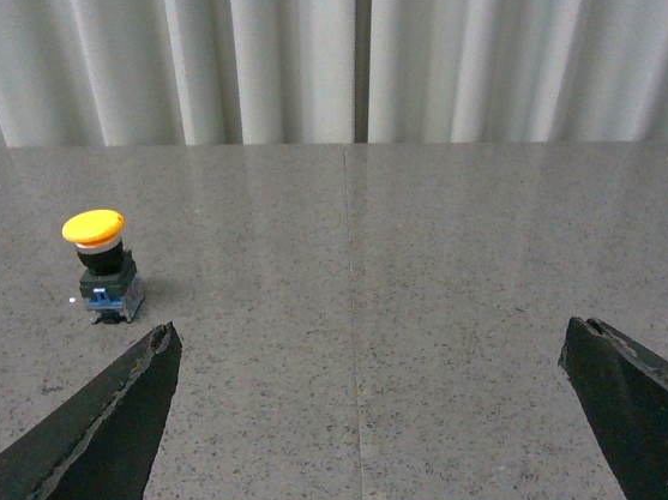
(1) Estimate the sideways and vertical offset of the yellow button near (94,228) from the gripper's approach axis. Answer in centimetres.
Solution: 15.7 centimetres left; 8.7 centimetres down.
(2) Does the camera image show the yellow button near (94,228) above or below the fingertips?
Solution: Above.
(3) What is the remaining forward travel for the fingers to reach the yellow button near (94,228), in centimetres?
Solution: Roughly 19.4 centimetres.
